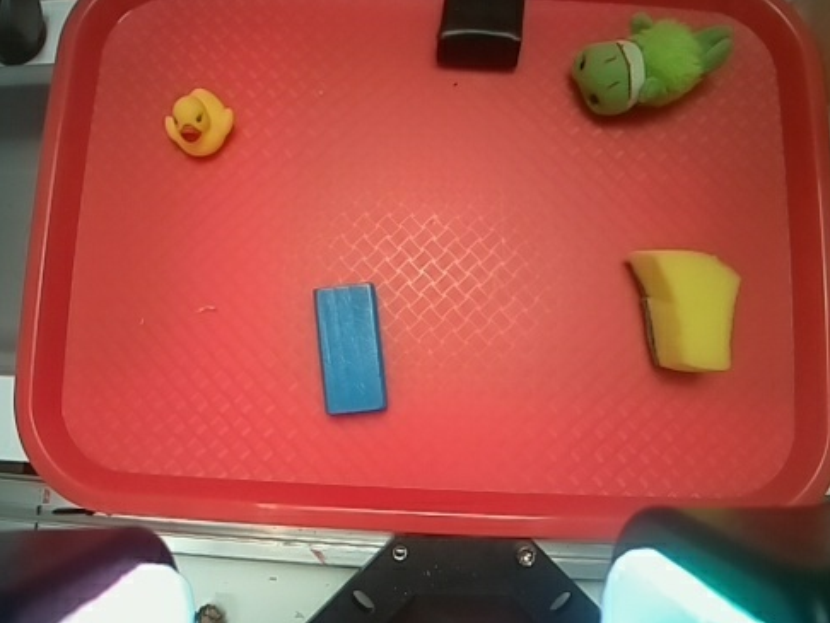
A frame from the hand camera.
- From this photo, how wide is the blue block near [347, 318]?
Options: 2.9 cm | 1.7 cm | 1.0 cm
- 2.9 cm
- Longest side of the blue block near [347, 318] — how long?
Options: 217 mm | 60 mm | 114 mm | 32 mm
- 60 mm
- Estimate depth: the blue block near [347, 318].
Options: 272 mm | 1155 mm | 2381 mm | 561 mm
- 272 mm
